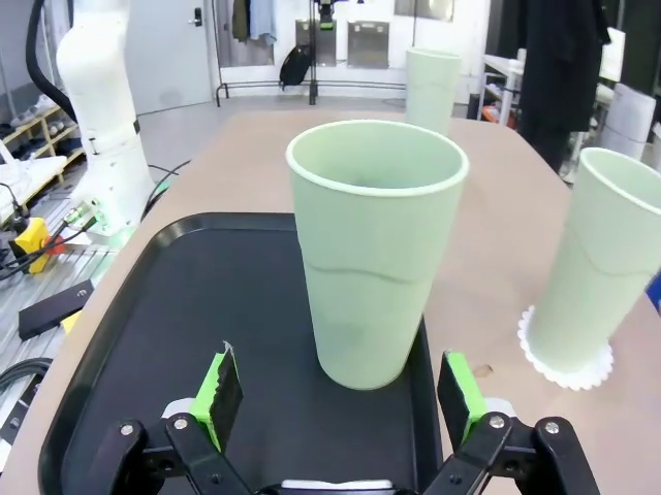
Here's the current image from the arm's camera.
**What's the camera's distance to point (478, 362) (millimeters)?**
Looks like 268 mm.

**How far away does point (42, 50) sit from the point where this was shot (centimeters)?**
It's 214.2 cm away.

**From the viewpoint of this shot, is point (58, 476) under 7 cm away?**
no

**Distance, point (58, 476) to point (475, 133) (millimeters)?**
Best guess: 768 mm.

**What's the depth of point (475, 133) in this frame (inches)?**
Close to 25.7 in.

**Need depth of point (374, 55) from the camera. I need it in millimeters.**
3407 mm.

